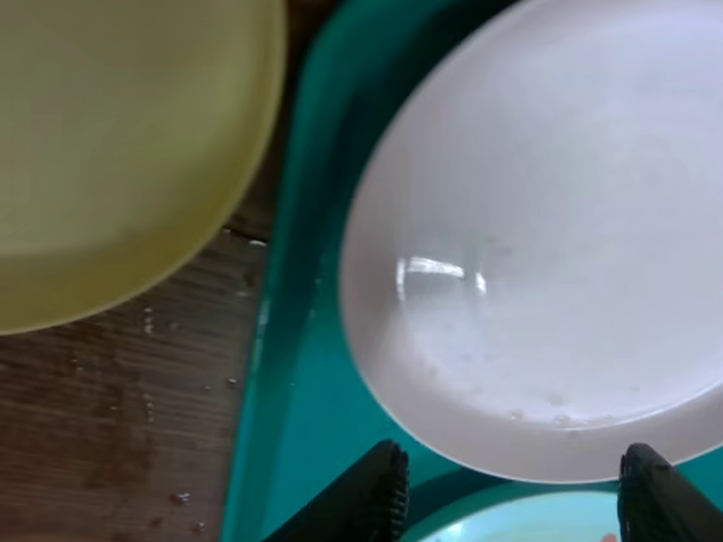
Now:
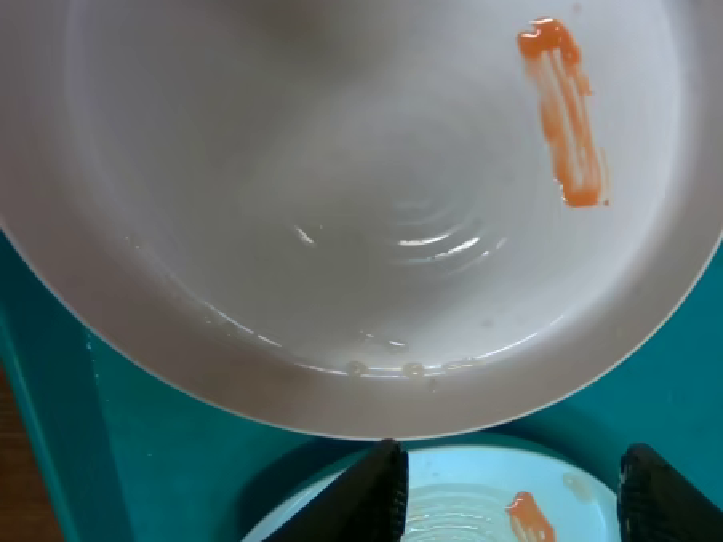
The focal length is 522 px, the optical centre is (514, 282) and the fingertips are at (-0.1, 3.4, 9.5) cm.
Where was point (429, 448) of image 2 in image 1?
[555, 492]
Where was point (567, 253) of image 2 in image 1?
[715, 340]
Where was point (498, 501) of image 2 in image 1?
[589, 540]
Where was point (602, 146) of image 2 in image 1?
out of view
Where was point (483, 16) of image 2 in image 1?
out of view
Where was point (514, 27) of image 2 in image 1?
out of view
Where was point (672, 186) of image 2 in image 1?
out of view
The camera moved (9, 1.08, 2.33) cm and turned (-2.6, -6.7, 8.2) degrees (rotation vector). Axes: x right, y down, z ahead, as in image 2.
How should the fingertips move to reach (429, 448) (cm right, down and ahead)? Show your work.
Match in image 1: (555, 492)
Lens distortion: small
Corrected for the turn = (555, 492) rotated by (2.6, 6.7, -8.2) degrees = (644, 456)
Parallax in x = 644 - 429 = 215 px
Pixels from centre = 644 - 514 = 130 px
Depth = (focal length * move right - pixels from centre * move ahead) / parallax = (522 * 9 - 130 * 2.33) / 215 = (4698 - 302.9) / 215 = 4395.1 / 215 = 20.4 cm
Right of the camera = (x - centre x) * depth / focal length = (429 - 514) * 20.4 / 522 = -3.3 cm
Down from the camera = (y - centre y) * depth / focal length = (448 - 282) * 20.4 / 522 = 6.5 cm
Offset = (right, down, depth) - fingertips = (-3.3, 6.5, 20.4) - (-0.1, 3.4, 9.5) = (-3.2, 3.1, 10.9) cm
Would the fingertips close on that exact spot? no
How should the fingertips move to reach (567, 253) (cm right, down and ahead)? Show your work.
Match in image 1: (715, 340)
Lens distortion: small
Corrected for the turn = (715, 340) rotated by (2.6, 6.7, -8.2) degrees = (793, 283)
Parallax in x = 793 - 567 = 226 px
Pixels from centre = 793 - 514 = 279 px
Depth = (focal length * move right - pixels from centre * move ahead) / parallax = (522 * 9 - 279 * 2.33) / 226 = (4698 - 650.07) / 226 = 4047.93 / 226 = 17.9 cm
Right of the camera = (x - centre x) * depth / focal length = (567 - 514) * 17.9 / 522 = 1.8 cm
Down from the camera = (y - centre y) * depth / focal length = (253 - 282) * 17.9 / 522 = -1.0 cm
Offset = (right, down, depth) - fingertips = (1.8, -1.0, 17.9) - (-0.1, 3.4, 9.5) = (1.9, -4.4, 8.4) cm
Would the fingertips close on that exact spot? no
